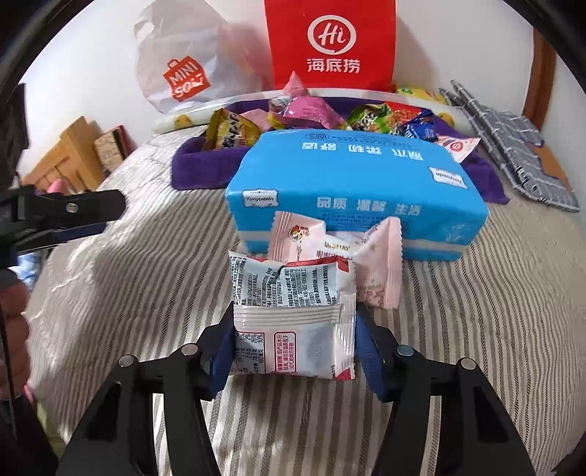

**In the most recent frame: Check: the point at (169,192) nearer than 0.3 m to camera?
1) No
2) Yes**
2

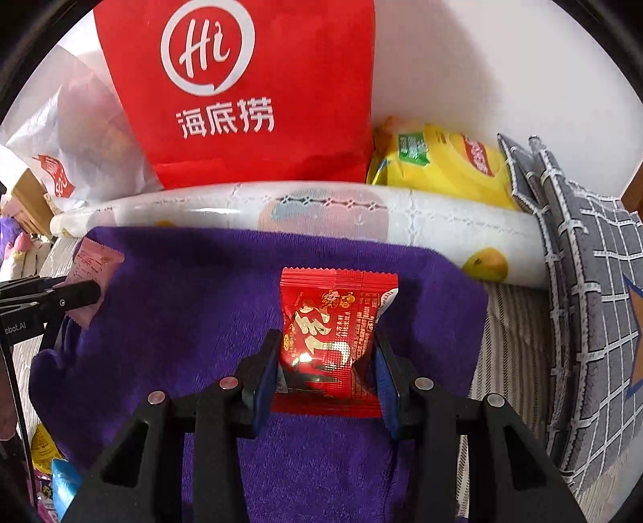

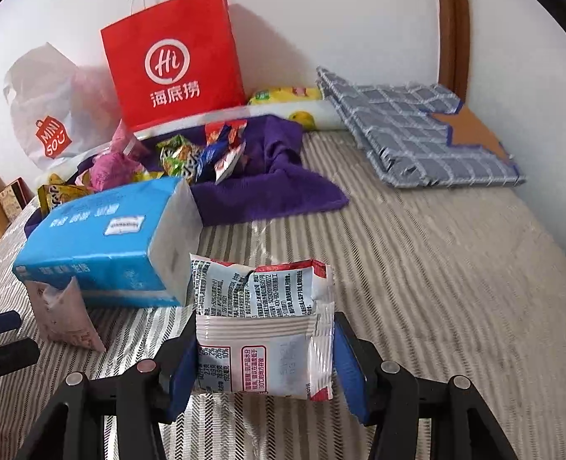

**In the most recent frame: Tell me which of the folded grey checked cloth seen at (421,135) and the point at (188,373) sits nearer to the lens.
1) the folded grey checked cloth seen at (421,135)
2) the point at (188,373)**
2

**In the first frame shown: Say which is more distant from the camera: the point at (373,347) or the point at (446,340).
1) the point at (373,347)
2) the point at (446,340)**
2

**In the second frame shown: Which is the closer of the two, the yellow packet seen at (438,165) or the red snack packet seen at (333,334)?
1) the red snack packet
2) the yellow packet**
1

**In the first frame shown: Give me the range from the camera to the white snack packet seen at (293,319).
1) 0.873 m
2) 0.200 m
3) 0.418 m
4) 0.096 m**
4

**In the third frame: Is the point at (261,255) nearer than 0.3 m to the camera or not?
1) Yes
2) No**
1

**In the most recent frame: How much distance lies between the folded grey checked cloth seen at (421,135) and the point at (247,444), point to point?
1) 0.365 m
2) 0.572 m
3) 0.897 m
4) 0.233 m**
1

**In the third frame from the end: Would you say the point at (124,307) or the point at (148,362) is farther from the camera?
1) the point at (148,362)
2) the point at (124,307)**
2

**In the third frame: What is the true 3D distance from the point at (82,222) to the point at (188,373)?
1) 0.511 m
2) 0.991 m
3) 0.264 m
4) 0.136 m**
4

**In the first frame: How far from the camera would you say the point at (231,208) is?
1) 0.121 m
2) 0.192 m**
1

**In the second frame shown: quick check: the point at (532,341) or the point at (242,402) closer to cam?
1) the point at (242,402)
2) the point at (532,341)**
1

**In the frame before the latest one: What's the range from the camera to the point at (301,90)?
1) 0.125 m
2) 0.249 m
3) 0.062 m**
1

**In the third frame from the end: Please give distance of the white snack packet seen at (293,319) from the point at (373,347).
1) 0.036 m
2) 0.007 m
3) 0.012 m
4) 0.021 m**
1

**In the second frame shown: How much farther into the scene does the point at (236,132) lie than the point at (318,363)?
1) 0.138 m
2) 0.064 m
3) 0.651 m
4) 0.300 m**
2

